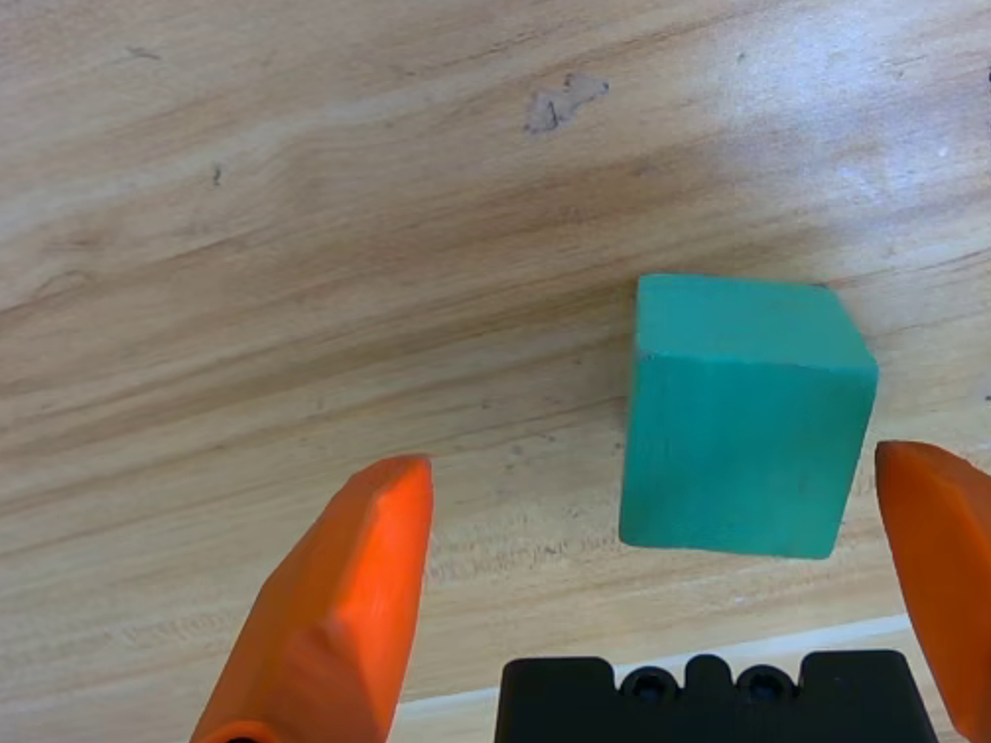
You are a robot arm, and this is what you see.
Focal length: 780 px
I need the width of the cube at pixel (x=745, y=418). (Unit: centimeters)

4 centimeters.

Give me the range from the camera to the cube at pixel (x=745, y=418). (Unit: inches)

5 inches.

